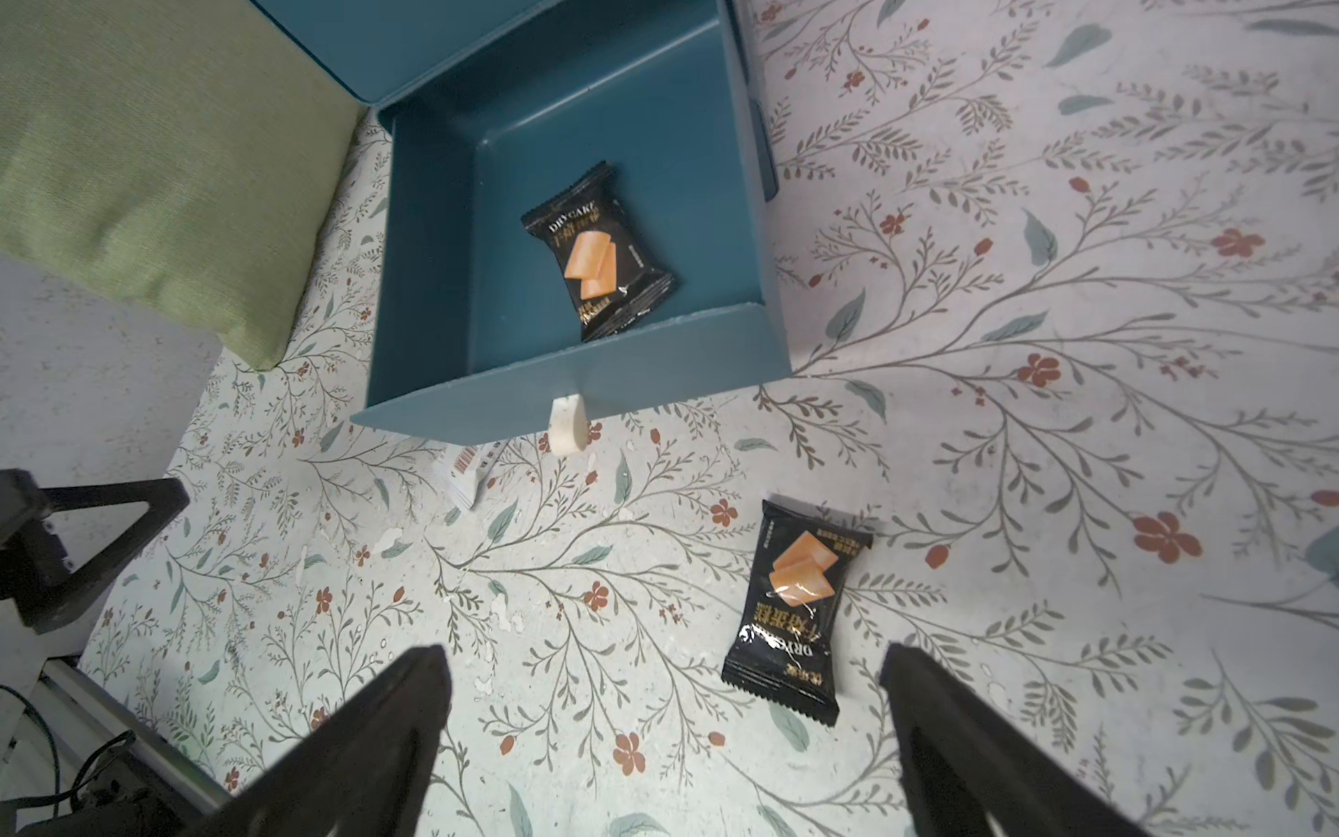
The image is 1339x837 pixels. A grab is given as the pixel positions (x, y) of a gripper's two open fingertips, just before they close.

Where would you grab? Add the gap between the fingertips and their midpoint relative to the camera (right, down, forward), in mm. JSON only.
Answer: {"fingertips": [[732, 582], [861, 631]], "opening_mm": 63, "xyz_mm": [63, 89, 228]}

